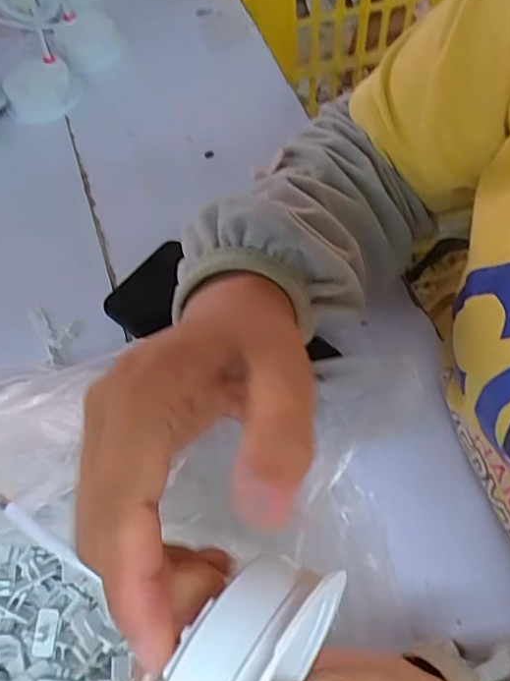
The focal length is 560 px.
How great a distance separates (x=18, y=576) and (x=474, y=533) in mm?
250

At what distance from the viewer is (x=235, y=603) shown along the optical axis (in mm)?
145

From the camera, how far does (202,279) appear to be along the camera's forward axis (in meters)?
0.238

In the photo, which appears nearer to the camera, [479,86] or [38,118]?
[479,86]

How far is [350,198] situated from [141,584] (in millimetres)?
218

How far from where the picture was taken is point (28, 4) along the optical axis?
21.89 inches

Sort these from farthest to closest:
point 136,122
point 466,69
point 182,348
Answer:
1. point 136,122
2. point 466,69
3. point 182,348

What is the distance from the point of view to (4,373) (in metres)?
0.301

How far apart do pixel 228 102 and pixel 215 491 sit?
1.163ft

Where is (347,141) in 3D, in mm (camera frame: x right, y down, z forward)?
(51, -111, 312)

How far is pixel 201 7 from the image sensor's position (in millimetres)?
559

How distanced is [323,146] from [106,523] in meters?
0.237

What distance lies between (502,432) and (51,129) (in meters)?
0.452

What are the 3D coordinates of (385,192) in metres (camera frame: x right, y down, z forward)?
(0.073, -0.083, 0.314)

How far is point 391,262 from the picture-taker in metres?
0.329

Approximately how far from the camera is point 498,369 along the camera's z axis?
253 millimetres

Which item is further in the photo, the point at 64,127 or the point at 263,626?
the point at 64,127

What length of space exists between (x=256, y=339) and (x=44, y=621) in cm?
19.6

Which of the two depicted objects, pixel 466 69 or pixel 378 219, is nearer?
pixel 466 69

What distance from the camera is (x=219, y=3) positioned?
56.0 centimetres

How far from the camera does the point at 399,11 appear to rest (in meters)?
0.651

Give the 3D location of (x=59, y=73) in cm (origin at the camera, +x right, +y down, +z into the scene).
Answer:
(-17.9, -24.5, 50.4)

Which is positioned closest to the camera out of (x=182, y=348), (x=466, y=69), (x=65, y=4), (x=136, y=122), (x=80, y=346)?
(x=182, y=348)
